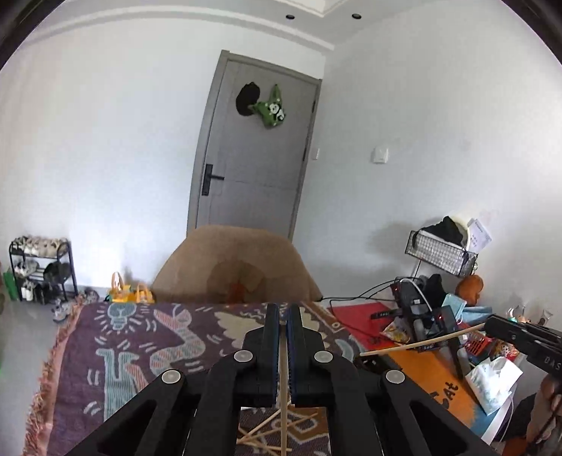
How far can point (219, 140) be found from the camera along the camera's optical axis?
5.202 ft

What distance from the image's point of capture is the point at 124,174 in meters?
1.369

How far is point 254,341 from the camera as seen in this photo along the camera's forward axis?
0.088m

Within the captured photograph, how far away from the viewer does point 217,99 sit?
1489 mm

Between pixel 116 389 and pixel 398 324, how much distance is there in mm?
749

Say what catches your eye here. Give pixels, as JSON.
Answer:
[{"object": "shoe rack", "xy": [41, 267]}, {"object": "wooden chopstick", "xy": [283, 410]}]

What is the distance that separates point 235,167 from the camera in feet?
5.544

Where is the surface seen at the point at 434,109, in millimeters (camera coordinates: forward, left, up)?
(805, -707, 574)

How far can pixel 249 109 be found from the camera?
158.0cm

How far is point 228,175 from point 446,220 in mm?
1452

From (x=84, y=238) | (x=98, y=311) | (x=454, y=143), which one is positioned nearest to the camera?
(x=98, y=311)

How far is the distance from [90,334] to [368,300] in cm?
87.2

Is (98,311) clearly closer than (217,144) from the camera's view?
Yes

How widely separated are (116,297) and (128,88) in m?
1.466

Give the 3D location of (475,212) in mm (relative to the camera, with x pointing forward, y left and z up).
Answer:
(645, -727, 79)

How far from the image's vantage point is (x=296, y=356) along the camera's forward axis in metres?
0.077

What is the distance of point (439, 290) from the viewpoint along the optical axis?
62.6 cm

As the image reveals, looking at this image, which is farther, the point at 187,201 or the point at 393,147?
the point at 187,201
